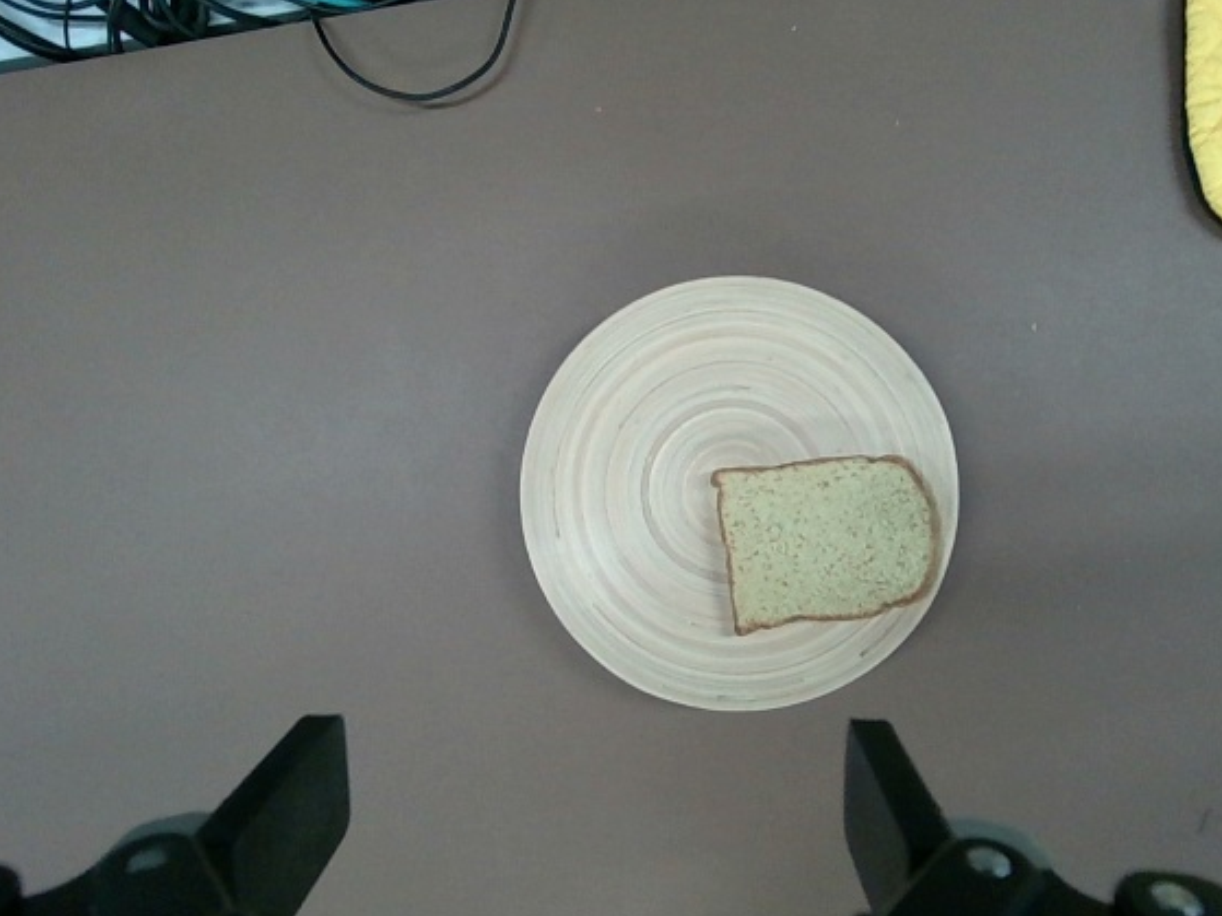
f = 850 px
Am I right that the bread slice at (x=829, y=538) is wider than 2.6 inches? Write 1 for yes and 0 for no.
1
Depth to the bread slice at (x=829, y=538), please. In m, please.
0.584 metres
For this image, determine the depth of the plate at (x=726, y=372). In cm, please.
61.4 centimetres
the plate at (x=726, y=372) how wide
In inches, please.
12.2 inches
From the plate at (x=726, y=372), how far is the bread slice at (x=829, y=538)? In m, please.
0.139 metres
